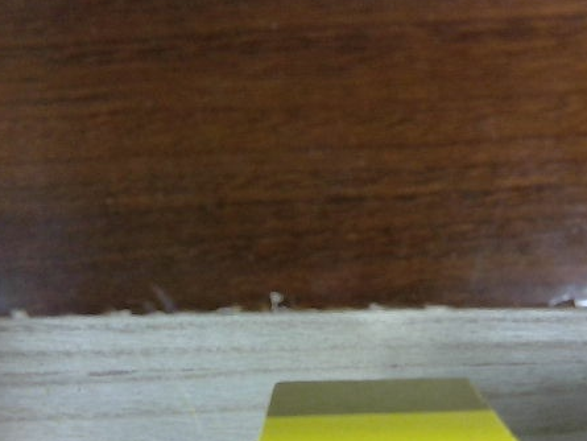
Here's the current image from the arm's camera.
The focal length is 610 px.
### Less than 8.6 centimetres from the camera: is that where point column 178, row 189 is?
no

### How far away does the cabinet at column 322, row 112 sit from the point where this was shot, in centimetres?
About 11.4 centimetres.

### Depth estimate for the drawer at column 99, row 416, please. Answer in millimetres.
Around 204 millimetres.

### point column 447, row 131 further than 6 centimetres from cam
yes

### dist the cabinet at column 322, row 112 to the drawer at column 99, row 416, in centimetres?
14.2 centimetres or so.

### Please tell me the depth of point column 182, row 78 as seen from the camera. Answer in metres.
I'd say 0.115 metres.

